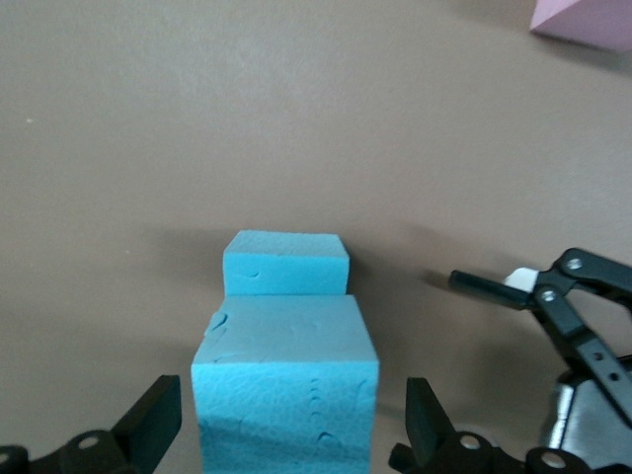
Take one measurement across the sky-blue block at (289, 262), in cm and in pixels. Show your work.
True size ≈ 5.8 cm
Edges: (223, 262), (349, 262)
Size in pixels = 349 - 223 = 126 px
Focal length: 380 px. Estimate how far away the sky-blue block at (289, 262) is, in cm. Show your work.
Depth = focal length · true size / size in pixels = 380 · 5.8 / 126 = 17.5 cm
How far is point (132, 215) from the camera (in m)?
0.22
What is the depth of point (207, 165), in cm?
22.0
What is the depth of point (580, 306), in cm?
25.7
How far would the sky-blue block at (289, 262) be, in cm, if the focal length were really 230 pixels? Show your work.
Depth = focal length · true size / size in pixels = 230 · 5.8 / 126 = 10.6 cm
